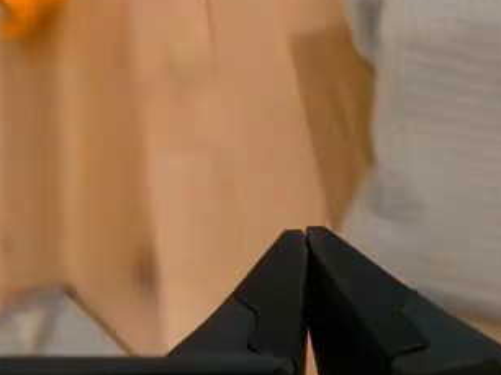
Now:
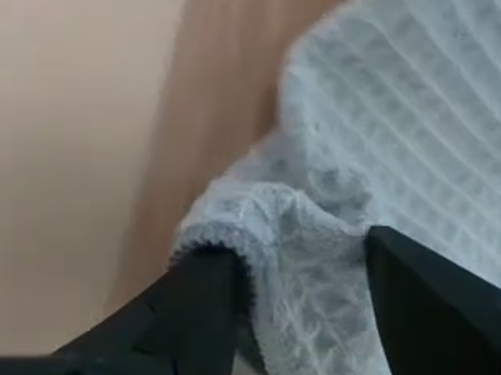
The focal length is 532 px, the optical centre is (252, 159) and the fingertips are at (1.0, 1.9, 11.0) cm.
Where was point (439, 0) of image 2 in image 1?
[411, 63]
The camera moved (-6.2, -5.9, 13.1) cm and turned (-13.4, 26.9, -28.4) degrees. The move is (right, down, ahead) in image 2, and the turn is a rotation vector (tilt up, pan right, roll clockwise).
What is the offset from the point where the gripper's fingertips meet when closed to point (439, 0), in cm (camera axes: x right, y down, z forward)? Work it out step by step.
Same point in image 1: (411, 63)
Lens distortion: small
Without the rotation = (411, 63) rotated by (13.4, -26.9, 28.4) degrees = (225, -34)
Disparity in x = 225 - 439 = -214 px
Pixels from centre = 225 - 252 = -27 px
Depth = (focal length * move right - pixels from centre * move ahead) / disparity = (532 * (-6.2) - (-27) * 13.1) / (-214) = (-3298.4 - (-353.7)) / (-214) = -2944.7 / (-214) = 13.8 cm
Right of the camera = (x - centre x) * depth / focal length = (439 - 252) * 13.8 / 532 = 4.9 cm
Down from the camera = (y - centre y) * depth / focal length = (0 - 159) * 13.8 / 532 = -4.1 cm
From the fingertips = (right, down, depth) - fingertips = (4.9, -4.1, 13.8) - (1.0, 1.9, 11.0) = (3.9, -6.0, 2.8) cm
Between the fingers? no
